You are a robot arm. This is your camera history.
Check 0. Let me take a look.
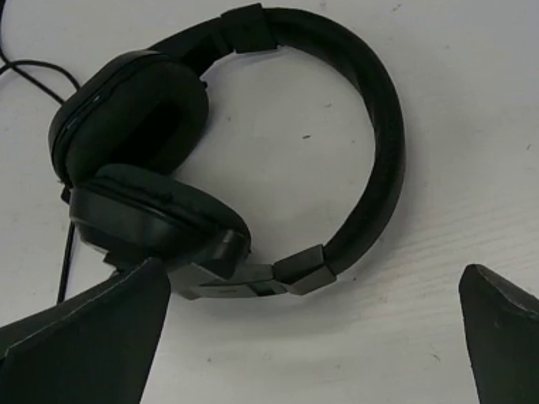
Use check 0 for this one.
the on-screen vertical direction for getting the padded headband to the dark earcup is down
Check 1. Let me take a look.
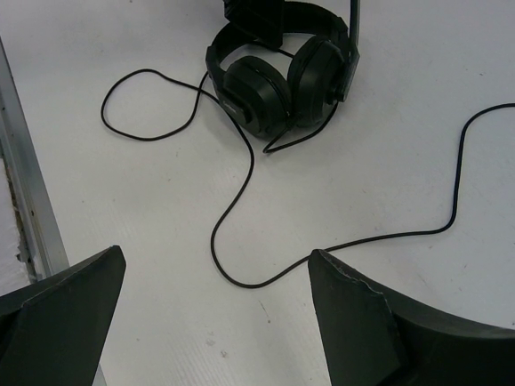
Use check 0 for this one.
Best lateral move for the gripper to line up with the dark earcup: left.
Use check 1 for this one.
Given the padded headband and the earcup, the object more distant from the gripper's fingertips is the padded headband.
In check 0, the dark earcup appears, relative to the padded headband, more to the left.
